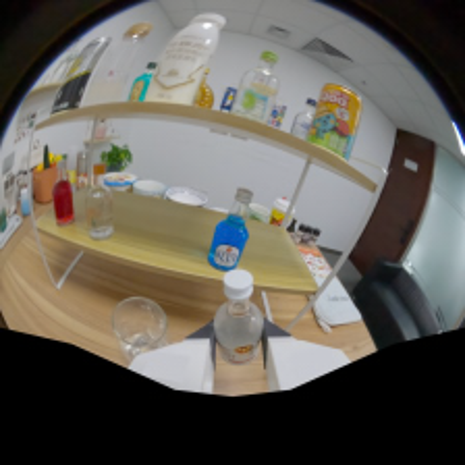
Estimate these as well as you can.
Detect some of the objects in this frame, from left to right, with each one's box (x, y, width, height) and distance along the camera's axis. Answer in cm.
empty clear glass bottle: [85, 176, 29, 63]; 16.8 cm
green potted plant: [100, 143, 33, 29]; 108.1 cm
clear drinking glass: [112, 297, 56, 66]; 20.3 cm
white bowl: [133, 181, 33, 16]; 56.9 cm
white bowl: [164, 187, 44, 19]; 64.8 cm
blue liquid bottle: [208, 189, 45, 83]; 19.8 cm
clear bottle with green cap: [230, 50, 50, 72]; 12.9 cm
white bottle: [291, 100, 25, 41]; 22.4 cm
yellow can: [307, 83, 54, 77]; 13.4 cm

